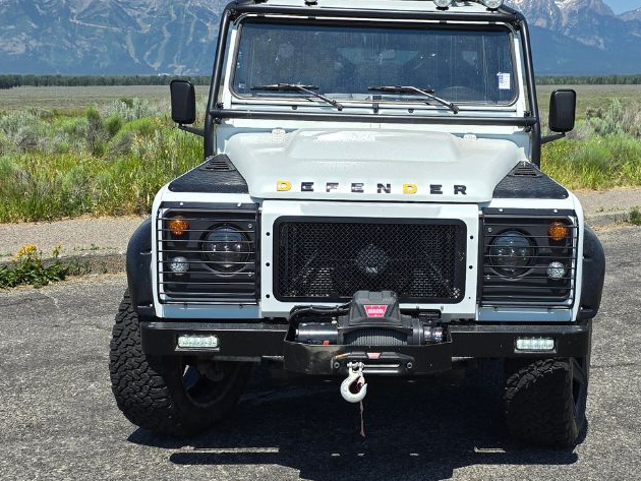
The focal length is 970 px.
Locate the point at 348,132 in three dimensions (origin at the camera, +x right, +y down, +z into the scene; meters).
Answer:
(0.15, -0.56, 4.99)

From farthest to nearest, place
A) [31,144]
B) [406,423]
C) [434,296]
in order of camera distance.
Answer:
[31,144] > [406,423] > [434,296]

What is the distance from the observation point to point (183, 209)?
3919mm

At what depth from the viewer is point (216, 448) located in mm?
4552

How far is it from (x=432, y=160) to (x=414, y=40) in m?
1.53

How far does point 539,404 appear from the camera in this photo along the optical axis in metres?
4.21

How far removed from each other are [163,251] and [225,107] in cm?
167

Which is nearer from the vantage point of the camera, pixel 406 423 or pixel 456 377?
pixel 456 377

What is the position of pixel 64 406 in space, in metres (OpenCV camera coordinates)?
(-1.33, 0.86, 5.11)

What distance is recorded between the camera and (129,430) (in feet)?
15.6

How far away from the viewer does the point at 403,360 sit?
3.77 metres

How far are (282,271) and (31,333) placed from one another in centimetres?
316

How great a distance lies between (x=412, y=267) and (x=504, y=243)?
1.27 feet

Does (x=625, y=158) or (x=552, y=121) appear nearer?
(x=552, y=121)

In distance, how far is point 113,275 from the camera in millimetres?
8454

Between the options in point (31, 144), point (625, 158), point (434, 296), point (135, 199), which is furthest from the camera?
point (31, 144)

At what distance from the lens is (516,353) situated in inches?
154

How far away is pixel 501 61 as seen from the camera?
547 centimetres

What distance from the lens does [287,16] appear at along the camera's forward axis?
5562 mm

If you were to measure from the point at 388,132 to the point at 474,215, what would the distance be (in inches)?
51.3

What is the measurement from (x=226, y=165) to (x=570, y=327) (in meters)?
1.85

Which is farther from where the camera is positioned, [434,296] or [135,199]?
[135,199]

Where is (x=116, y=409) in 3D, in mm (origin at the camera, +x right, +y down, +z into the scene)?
(-1050, 870, 5055)
